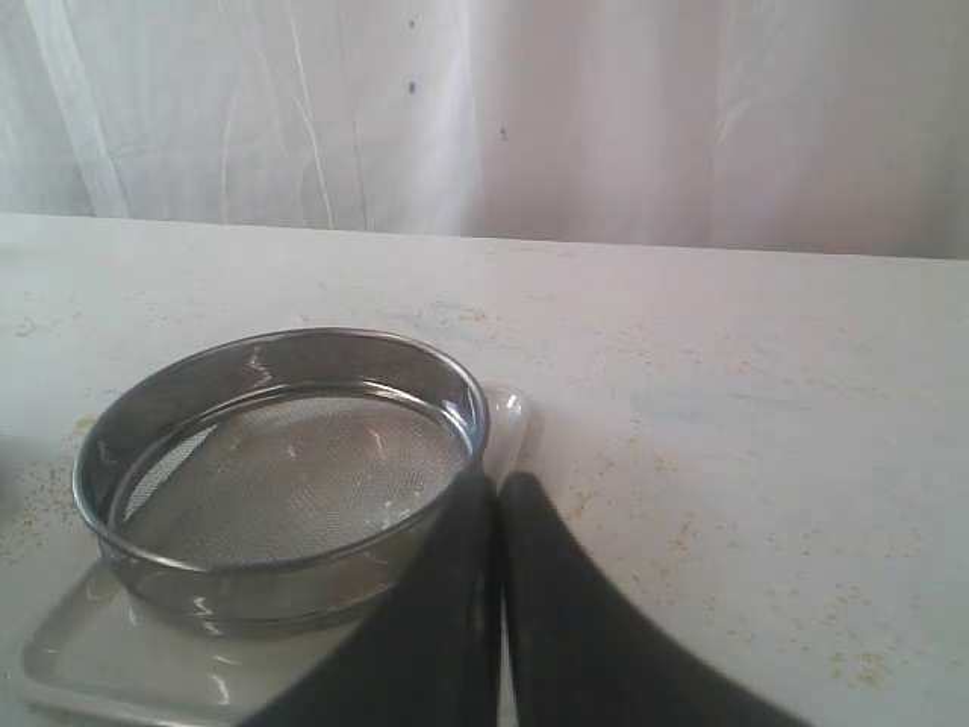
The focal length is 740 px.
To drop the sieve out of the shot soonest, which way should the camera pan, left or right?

right

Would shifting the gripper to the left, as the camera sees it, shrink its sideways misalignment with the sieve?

yes

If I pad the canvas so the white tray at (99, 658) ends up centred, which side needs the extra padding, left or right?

left

